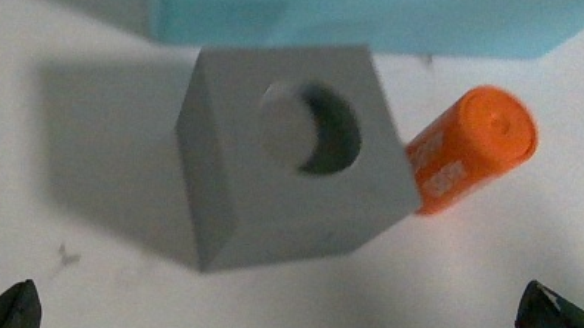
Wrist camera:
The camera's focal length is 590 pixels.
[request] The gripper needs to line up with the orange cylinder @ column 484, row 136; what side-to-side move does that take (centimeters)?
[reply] Right by 12.9 cm.
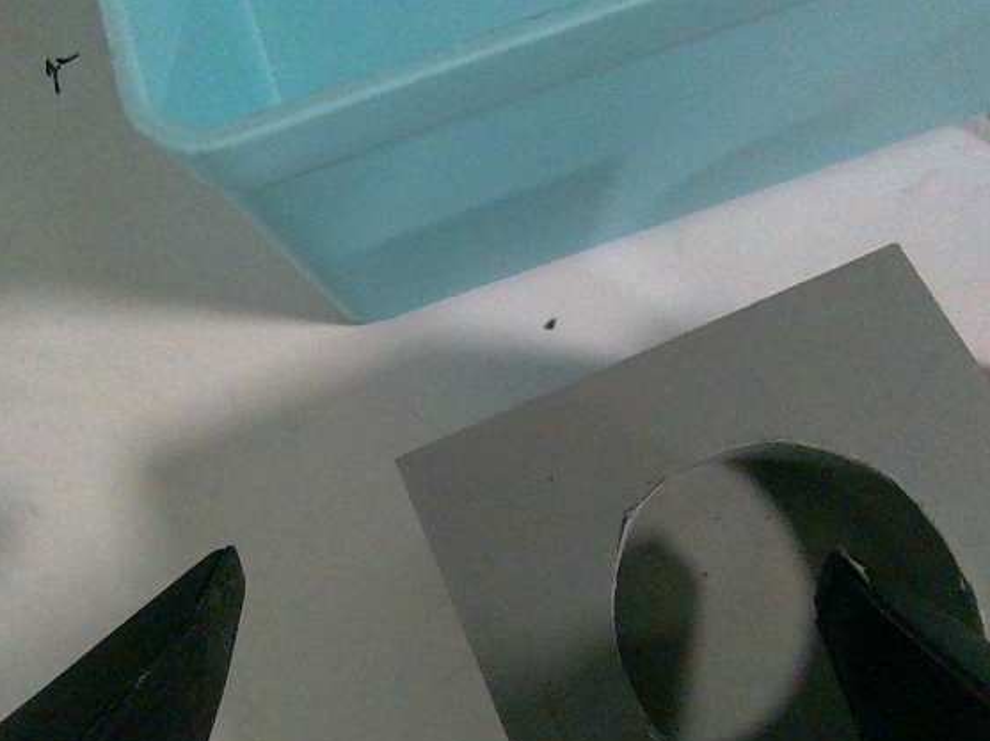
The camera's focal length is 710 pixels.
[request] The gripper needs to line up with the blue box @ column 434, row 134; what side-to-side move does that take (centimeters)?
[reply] Left by 1.2 cm.
